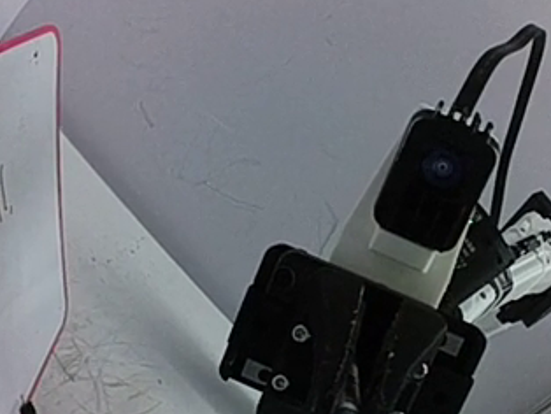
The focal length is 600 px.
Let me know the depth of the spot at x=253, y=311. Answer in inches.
10.0 in
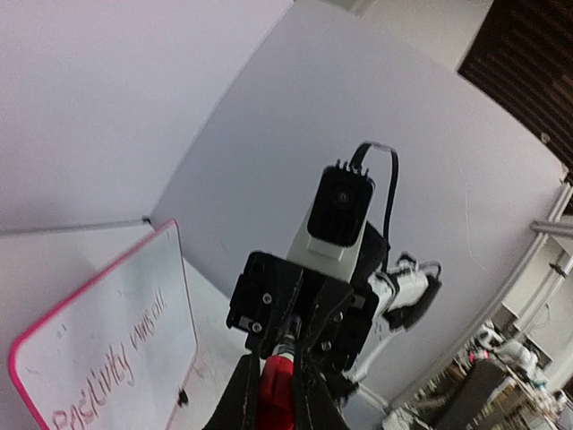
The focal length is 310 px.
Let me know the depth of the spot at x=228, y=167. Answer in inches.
37.2 in
